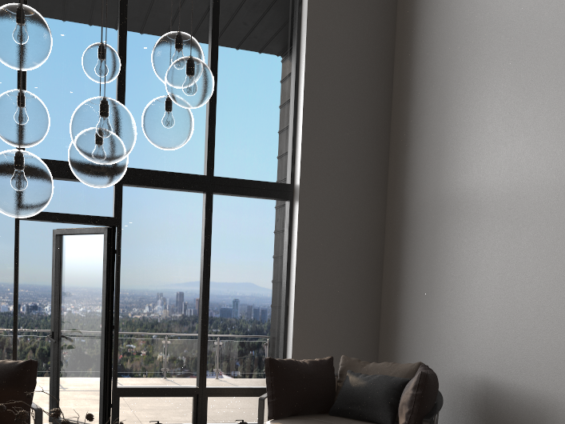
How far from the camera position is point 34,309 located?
888 inches

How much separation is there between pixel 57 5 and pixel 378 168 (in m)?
3.35

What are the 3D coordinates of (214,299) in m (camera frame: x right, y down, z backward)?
(-0.67, 0.86, -6.91)

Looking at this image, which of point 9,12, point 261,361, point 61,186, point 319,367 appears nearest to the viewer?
point 9,12

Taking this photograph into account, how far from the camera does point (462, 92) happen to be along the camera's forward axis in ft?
20.4

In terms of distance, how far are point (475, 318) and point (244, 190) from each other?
2607mm

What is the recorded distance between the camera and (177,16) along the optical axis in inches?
279

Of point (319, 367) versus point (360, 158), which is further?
point (360, 158)

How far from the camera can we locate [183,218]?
6.90 meters

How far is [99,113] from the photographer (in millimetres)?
2585

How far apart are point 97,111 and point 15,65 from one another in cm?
51

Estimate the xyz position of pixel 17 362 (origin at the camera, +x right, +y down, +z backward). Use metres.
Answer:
(-1.76, 0.98, -4.55)

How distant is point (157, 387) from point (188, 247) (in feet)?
4.57

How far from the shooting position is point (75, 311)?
6854mm

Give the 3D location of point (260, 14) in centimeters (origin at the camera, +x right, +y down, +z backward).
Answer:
(-22, -190, -737)

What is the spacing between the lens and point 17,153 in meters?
2.52

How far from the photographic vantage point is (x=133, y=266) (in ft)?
21.9

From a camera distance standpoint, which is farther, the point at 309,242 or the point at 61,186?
the point at 309,242

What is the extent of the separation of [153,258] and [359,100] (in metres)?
2.58

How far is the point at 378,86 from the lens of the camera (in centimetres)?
741

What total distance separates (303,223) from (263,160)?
0.77 metres

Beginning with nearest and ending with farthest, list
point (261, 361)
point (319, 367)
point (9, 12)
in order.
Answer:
1. point (9, 12)
2. point (319, 367)
3. point (261, 361)

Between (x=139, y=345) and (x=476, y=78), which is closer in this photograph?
(x=476, y=78)
